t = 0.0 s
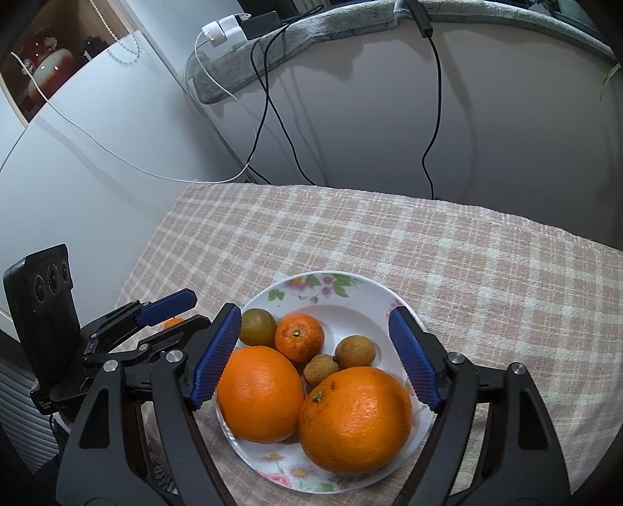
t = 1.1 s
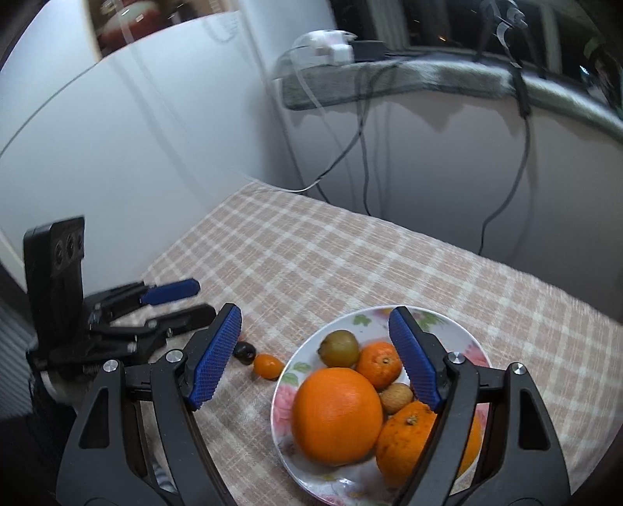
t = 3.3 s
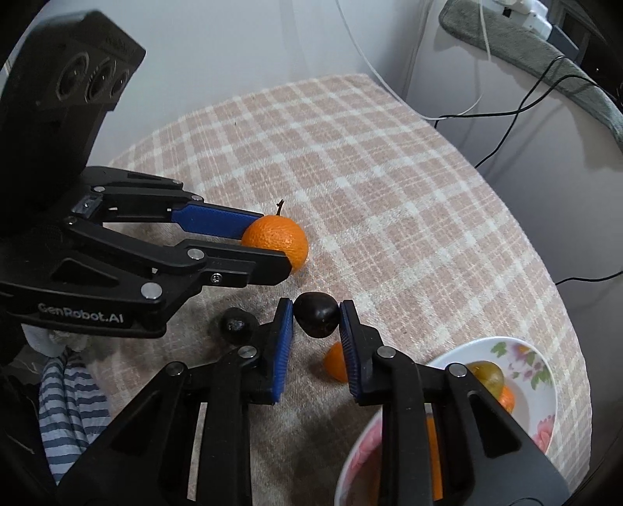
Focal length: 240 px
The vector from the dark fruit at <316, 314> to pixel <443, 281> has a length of 10.9 cm.
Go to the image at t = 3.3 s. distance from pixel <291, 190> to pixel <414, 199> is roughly 10.7 cm
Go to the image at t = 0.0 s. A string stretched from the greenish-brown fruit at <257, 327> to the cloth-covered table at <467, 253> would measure 19.1 cm.
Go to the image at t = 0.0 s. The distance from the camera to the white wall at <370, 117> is 32.7 cm.
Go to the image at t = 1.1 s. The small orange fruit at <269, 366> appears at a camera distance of 20.1 cm.
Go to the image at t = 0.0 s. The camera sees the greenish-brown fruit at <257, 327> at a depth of 17.3 cm.
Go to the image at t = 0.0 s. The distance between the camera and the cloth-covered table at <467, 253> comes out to 18.5 cm.
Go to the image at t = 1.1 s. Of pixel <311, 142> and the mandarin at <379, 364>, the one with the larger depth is pixel <311, 142>.
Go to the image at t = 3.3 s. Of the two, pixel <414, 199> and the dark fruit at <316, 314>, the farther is pixel <414, 199>.
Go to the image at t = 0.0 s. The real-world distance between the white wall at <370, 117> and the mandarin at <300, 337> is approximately 32.6 cm.
